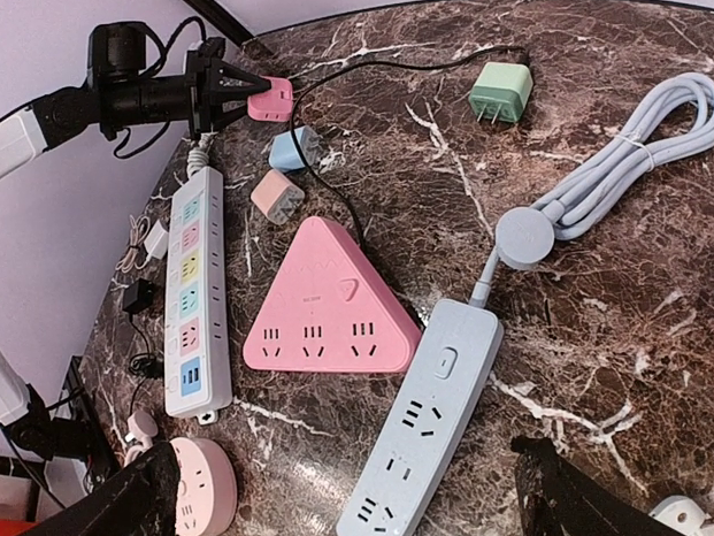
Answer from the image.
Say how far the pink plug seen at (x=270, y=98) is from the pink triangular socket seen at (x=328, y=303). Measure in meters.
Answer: 0.292
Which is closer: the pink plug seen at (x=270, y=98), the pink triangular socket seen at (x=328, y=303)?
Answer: pink triangular socket
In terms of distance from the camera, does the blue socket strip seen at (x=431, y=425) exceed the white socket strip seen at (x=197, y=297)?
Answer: No
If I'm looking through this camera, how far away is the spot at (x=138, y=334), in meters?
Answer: 0.487
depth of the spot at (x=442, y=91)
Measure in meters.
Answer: 0.338
